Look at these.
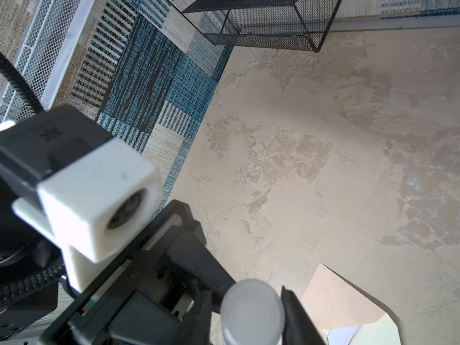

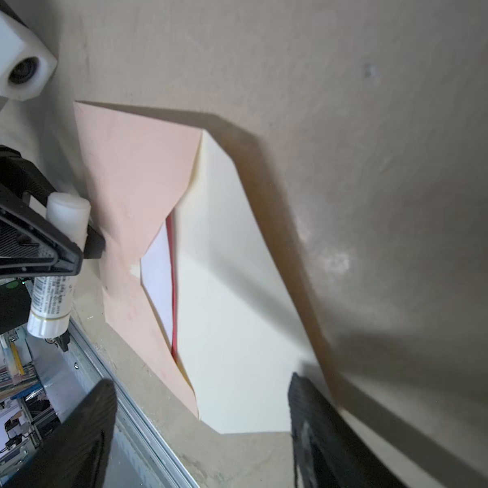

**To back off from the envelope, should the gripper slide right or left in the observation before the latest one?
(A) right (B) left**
(B)

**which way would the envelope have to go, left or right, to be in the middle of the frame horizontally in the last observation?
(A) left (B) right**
(B)

